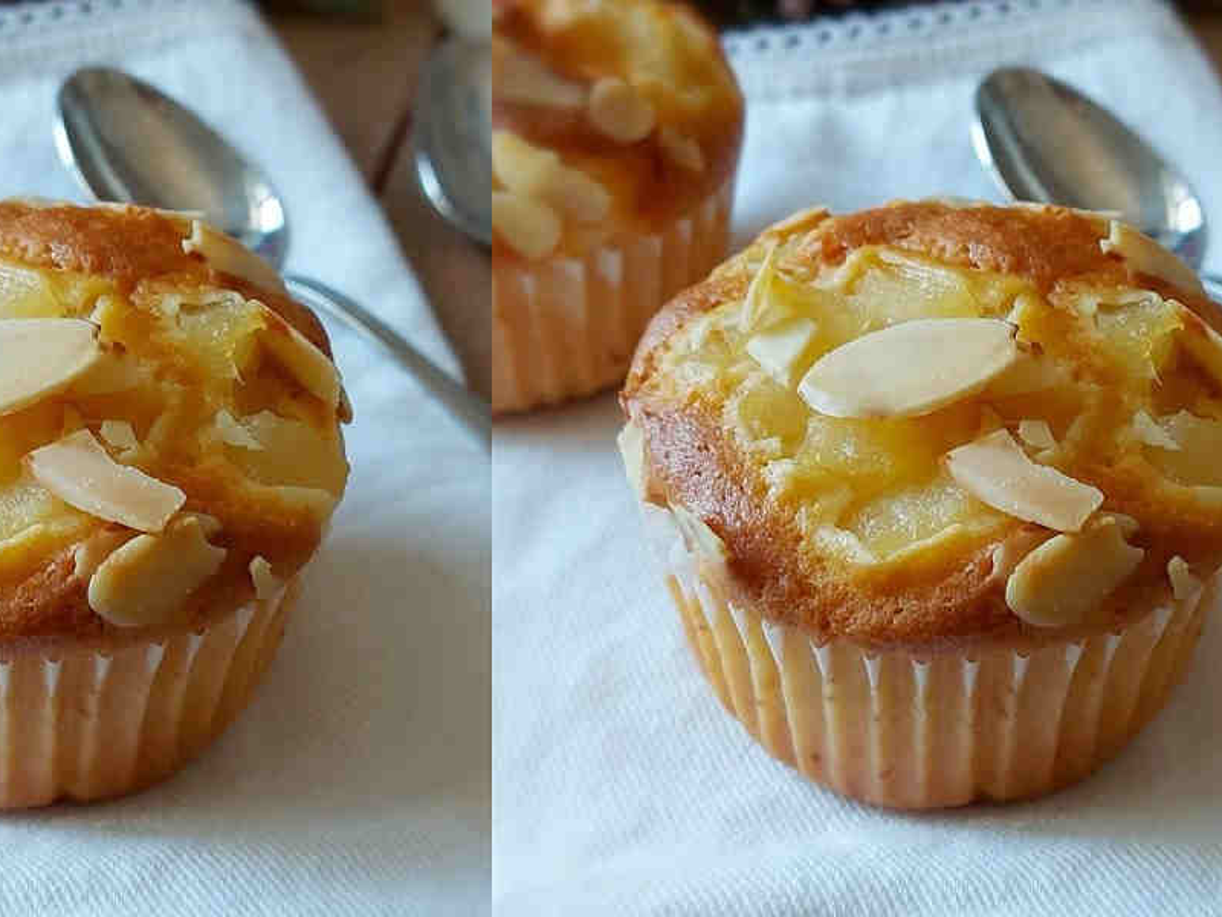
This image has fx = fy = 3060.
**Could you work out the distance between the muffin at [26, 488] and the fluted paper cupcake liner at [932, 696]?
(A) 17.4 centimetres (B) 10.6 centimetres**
(B) 10.6 centimetres

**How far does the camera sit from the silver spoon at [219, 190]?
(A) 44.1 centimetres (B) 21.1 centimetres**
(A) 44.1 centimetres

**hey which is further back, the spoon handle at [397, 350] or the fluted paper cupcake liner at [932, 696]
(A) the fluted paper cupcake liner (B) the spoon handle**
(B) the spoon handle

